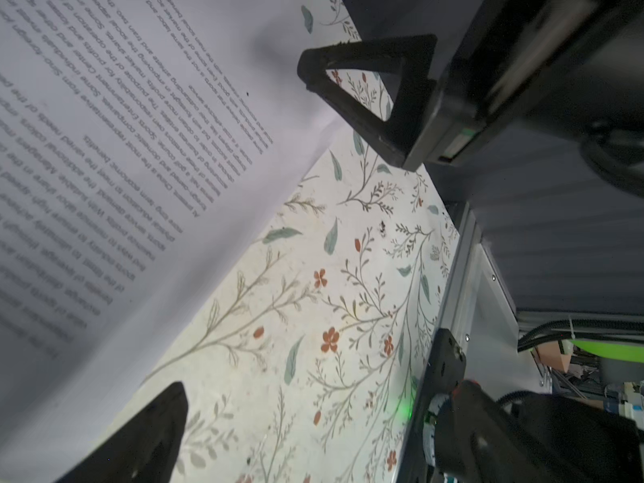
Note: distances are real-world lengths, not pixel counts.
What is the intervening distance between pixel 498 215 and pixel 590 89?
0.408m

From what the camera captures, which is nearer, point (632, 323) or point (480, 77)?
point (480, 77)

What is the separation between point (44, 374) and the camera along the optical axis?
109 millimetres

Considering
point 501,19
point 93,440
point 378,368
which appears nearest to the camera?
point 501,19

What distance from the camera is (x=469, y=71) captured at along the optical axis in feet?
0.333

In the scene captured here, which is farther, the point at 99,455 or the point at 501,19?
the point at 501,19

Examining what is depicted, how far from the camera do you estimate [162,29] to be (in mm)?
156

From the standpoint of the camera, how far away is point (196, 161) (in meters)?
0.160

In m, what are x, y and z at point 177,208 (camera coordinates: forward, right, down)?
(0.150, -0.081, -0.017)

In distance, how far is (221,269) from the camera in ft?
0.535

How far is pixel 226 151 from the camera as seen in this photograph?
0.174 m

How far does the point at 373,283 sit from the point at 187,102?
19.8 centimetres

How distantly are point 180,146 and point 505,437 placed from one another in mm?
183

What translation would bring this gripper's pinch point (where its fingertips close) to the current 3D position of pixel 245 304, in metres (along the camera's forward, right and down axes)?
(0.077, -0.047, -0.013)

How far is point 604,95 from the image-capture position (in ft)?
0.275

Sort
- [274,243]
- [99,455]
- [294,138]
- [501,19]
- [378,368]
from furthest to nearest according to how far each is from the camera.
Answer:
[378,368] → [294,138] → [274,243] → [501,19] → [99,455]

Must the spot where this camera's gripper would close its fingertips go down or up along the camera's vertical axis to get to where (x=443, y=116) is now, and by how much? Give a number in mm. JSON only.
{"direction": "up", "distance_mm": 96}

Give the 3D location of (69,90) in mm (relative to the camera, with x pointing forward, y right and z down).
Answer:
(125, -118, -66)

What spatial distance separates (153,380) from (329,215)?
157mm

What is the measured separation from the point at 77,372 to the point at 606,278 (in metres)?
0.631

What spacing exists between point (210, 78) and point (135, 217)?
96 mm

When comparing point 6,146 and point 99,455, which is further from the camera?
point 6,146

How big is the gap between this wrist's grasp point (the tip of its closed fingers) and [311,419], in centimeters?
12.1

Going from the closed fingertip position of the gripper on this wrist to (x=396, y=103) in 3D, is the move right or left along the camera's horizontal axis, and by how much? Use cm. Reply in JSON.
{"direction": "right", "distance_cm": 4.4}

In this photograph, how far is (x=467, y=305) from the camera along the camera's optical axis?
0.391 m

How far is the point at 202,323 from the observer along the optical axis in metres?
0.152

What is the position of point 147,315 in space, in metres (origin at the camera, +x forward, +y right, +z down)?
(0.135, -0.087, 0.035)
